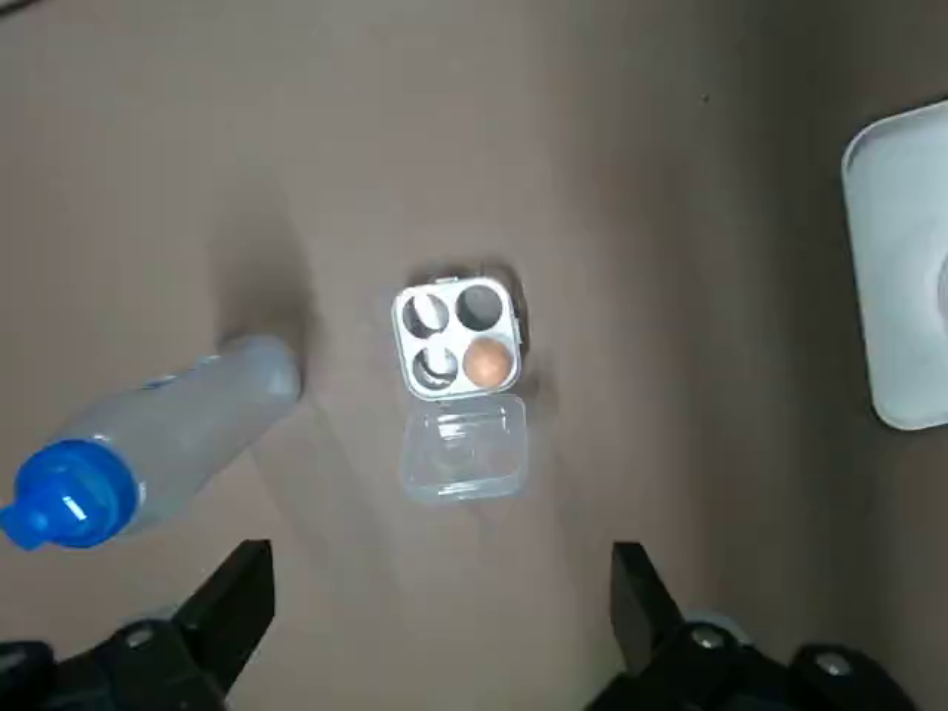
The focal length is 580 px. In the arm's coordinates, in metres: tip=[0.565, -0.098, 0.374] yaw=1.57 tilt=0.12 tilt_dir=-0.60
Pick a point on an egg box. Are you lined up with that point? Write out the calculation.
Egg box: pixel (455, 338)
Spot straight below the gripper: (502, 330)
Gap right in the image ≈ -0.041 m
Gap up in the image ≈ -0.008 m
Image right, in the arm's axes = (cos(yaw), sin(yaw)) = (cos(1.57), sin(1.57)) = (0.001, 1.000)
Image up, in the arm's axes = (-sin(yaw), cos(yaw)) = (-1.000, 0.001)
Move = gap right · image right + gap up · image up = -0.041 · (0.001, 1.000) + (-0.008) · (-1.000, 0.001) = (0.008, -0.041) m
New position = tip + move = (0.565, -0.098) + (0.008, -0.041) = (0.573, -0.139) m
Distance to move = √(0.008² + (-0.041)²) = 0.042 m
Lined up (within 0.02 m)? 0.042 ≥ 0.02, so no
